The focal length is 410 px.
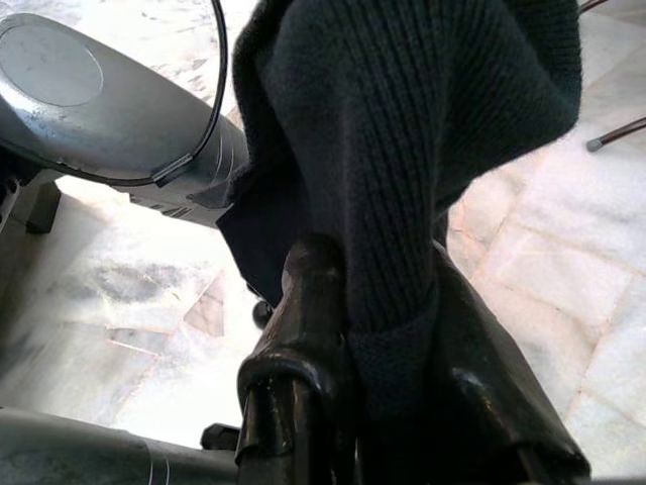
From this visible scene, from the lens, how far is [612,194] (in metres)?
0.86

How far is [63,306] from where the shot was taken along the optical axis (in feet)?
2.96

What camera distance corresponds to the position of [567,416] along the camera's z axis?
689 mm

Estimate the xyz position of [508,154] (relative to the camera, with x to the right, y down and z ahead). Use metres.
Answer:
(0.030, -0.013, 0.065)

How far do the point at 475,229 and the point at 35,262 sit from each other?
3.365 feet

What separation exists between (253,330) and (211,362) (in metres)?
0.10

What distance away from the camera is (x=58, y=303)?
2.978 feet

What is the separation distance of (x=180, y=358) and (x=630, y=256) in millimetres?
921

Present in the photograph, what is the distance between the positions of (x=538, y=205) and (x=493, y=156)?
3.015 feet

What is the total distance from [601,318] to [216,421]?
2.439ft

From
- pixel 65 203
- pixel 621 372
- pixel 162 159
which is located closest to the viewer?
pixel 162 159

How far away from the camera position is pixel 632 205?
84.3 cm

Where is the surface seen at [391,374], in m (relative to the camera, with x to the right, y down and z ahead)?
(0.010, 0.020, 0.058)

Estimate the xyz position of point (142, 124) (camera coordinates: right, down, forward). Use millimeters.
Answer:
(-110, -68, 244)

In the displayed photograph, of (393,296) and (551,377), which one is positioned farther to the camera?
(551,377)

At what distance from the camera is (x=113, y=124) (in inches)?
9.23

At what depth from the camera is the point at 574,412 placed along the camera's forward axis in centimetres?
68.7

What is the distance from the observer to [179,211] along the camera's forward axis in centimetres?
31.5

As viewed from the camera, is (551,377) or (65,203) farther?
(65,203)

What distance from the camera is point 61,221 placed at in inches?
39.48

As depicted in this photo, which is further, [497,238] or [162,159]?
[497,238]

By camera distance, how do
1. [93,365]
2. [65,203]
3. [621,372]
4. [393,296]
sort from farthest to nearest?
[65,203] > [93,365] > [621,372] > [393,296]

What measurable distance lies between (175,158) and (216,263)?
664mm
